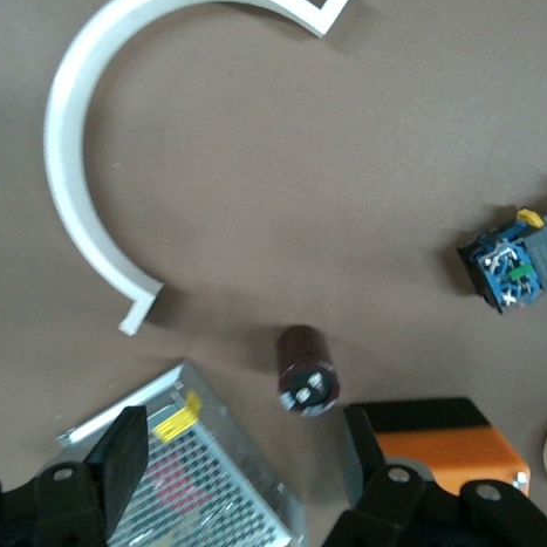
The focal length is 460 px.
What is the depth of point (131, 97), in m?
0.221
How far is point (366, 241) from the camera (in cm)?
24.2
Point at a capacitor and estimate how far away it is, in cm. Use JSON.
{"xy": [308, 377], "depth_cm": 20.7}
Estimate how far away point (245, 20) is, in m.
0.213
